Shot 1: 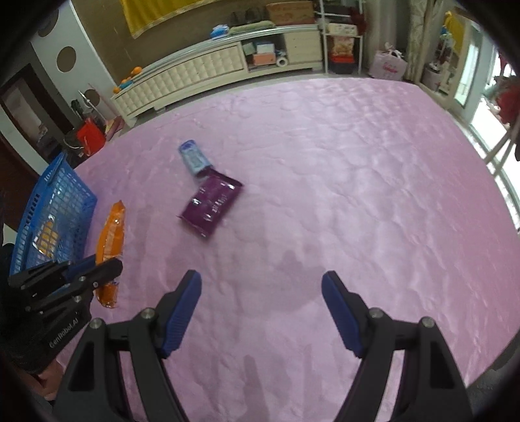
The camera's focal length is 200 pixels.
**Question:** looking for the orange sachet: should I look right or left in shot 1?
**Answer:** left

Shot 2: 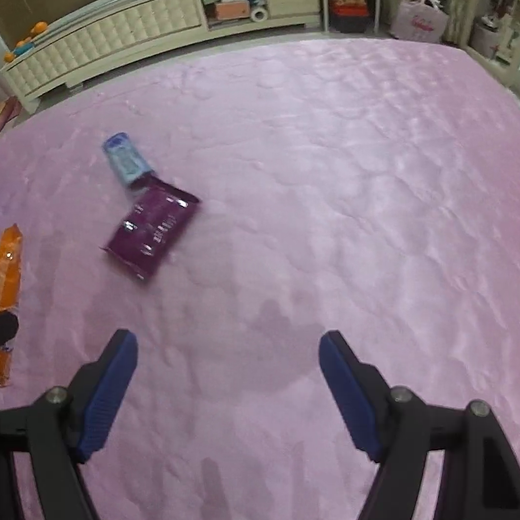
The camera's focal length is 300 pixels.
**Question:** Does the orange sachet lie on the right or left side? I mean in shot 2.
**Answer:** left

